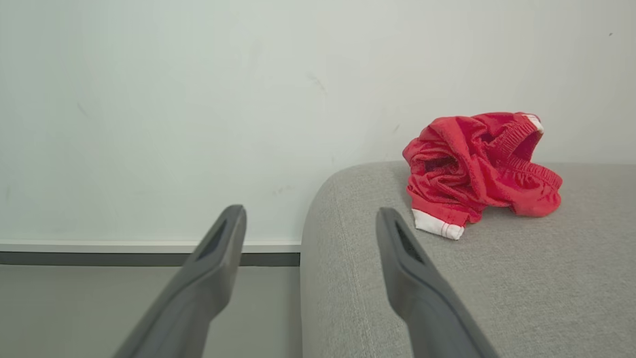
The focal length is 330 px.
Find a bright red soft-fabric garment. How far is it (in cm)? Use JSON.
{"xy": [475, 173], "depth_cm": 33.9}
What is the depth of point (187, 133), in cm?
63.6
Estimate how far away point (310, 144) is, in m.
0.662
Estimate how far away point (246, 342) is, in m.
0.630
